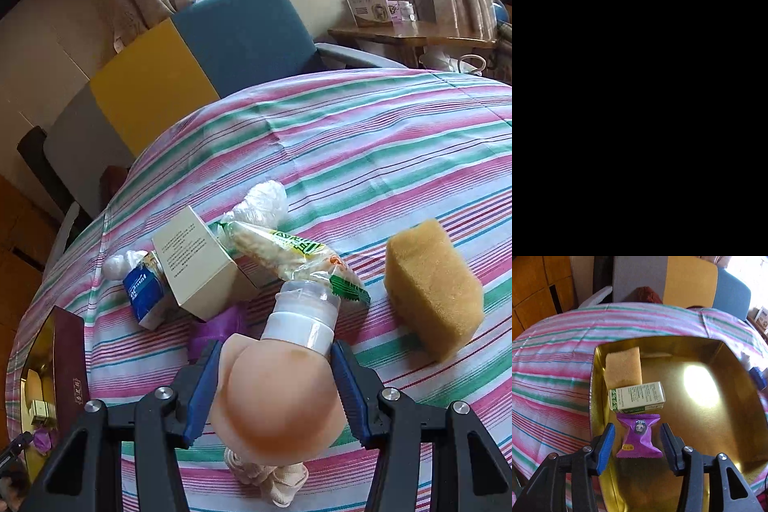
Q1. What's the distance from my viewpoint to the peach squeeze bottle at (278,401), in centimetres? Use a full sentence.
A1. The camera is separated from the peach squeeze bottle at (278,401) by 9.3 centimetres.

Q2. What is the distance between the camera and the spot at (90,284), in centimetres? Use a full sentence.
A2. The camera is separated from the spot at (90,284) by 35.7 centimetres.

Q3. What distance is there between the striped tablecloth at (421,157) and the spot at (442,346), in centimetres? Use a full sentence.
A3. The direct distance between the striped tablecloth at (421,157) and the spot at (442,346) works out to 20.0 centimetres.

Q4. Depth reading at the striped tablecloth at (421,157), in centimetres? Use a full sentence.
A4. From the viewpoint of this photo, the striped tablecloth at (421,157) is 20.5 centimetres away.

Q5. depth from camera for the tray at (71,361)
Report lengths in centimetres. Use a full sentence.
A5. The tray at (71,361) has a depth from the camera of 24.0 centimetres.

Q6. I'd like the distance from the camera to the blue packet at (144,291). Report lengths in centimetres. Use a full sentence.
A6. From where the picture was taken, the blue packet at (144,291) is about 23.1 centimetres away.

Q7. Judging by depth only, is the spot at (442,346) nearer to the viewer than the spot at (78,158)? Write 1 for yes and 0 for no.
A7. 1

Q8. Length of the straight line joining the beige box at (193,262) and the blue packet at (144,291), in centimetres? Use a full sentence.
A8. The segment joining the beige box at (193,262) and the blue packet at (144,291) has a length of 8.5 centimetres.

